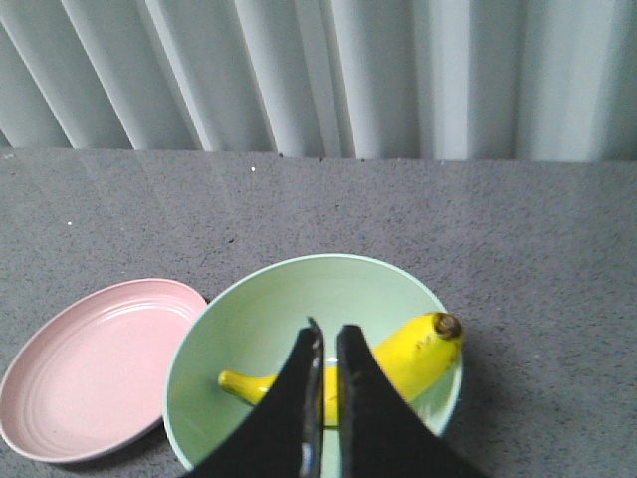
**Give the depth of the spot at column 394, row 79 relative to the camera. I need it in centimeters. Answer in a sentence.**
The camera sees the spot at column 394, row 79 at a depth of 63.3 centimeters.

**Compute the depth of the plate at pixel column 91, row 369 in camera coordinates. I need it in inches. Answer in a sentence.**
The plate at pixel column 91, row 369 appears at a camera distance of 18.7 inches.

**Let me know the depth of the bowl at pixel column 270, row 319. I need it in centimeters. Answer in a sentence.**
The bowl at pixel column 270, row 319 lies at roughly 41.0 centimeters from the camera.

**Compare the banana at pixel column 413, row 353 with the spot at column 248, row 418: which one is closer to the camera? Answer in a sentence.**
Of the banana at pixel column 413, row 353 and the spot at column 248, row 418, the shallower in depth is the spot at column 248, row 418.

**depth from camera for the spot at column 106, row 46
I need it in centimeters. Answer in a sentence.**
Along the camera's viewing axis, the spot at column 106, row 46 is 74.7 centimeters out.

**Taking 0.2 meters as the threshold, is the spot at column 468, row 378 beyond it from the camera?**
Yes.

